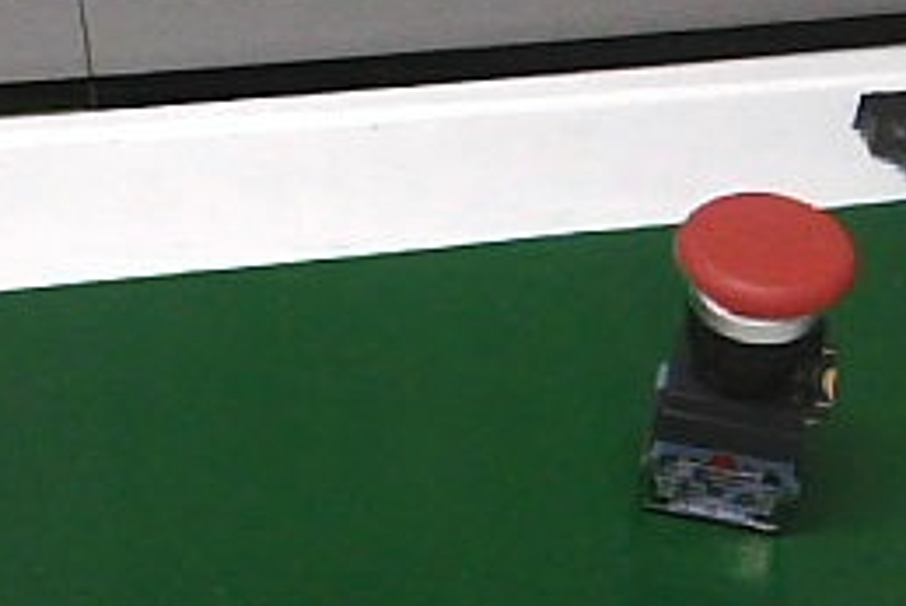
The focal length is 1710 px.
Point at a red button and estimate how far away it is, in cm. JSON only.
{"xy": [760, 253], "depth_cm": 35.6}
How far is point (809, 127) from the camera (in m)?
0.635
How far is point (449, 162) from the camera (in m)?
0.617
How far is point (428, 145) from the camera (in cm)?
62.3
